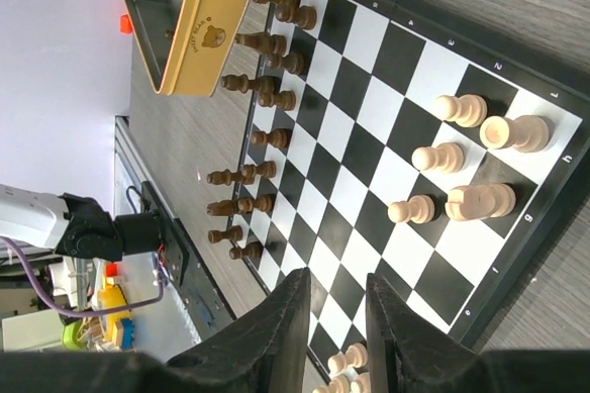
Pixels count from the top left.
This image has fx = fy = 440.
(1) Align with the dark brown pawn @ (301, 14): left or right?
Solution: Left
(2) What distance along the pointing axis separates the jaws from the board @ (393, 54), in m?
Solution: ~0.161 metres
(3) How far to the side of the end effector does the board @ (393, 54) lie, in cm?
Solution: Right by 3.2 centimetres
